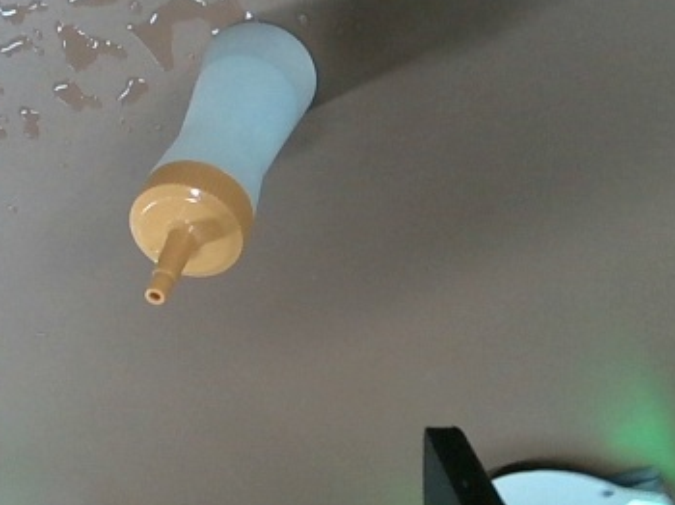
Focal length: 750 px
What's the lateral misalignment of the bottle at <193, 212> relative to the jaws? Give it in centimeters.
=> For the bottle at <193, 212>: 1.4 centimeters left.
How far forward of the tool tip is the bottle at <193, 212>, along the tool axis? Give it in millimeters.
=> Still 164 millimeters.
